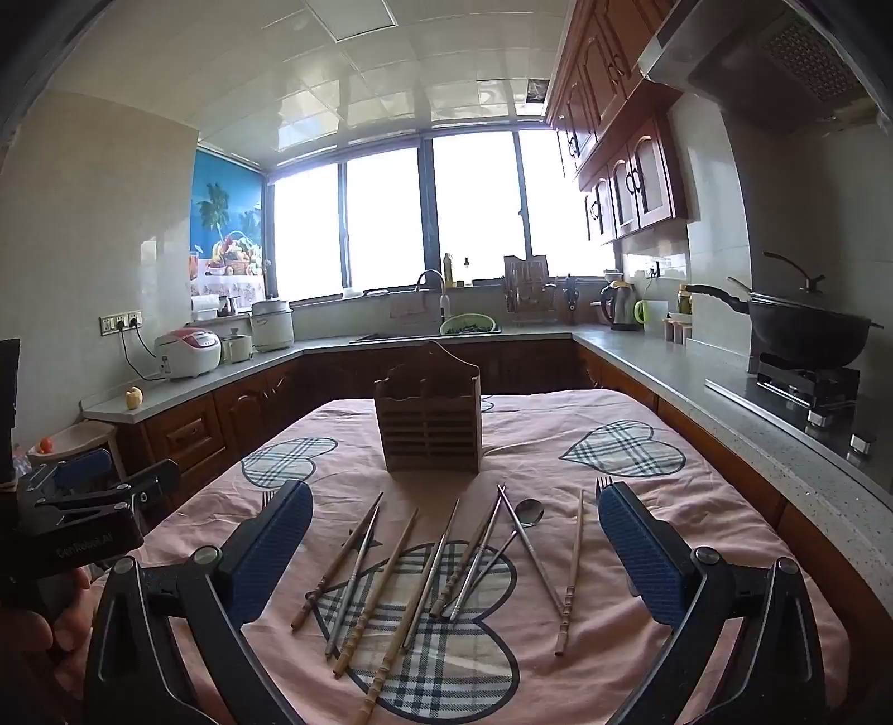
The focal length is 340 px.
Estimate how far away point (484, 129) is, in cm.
196.6
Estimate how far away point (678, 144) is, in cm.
77.5
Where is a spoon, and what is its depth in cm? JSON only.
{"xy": [528, 510], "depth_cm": 38.0}
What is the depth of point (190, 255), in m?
1.522
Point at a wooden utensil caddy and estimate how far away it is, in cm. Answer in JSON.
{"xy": [429, 399], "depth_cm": 47.5}
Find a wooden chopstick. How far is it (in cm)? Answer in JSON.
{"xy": [361, 527], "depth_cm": 37.8}
